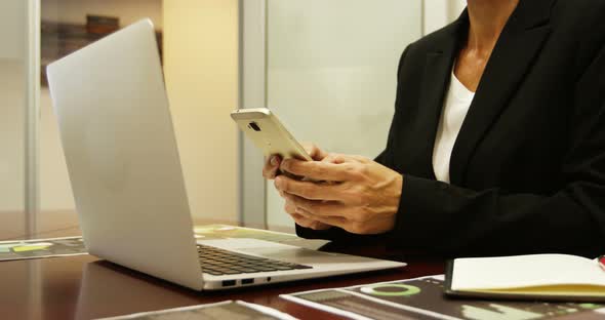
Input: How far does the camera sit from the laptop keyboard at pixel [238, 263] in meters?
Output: Approx. 1.13 metres.
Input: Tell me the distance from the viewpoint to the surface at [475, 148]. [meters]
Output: Approx. 1.49 metres.
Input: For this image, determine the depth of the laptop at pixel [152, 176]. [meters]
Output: Approx. 1.02 metres.
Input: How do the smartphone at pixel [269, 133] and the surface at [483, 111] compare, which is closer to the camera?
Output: The smartphone at pixel [269, 133].
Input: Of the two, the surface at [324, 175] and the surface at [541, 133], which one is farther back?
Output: The surface at [541, 133].
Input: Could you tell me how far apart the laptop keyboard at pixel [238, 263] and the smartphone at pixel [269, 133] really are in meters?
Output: Approx. 0.16 metres.
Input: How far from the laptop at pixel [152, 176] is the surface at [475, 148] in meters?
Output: Approx. 0.63 metres.
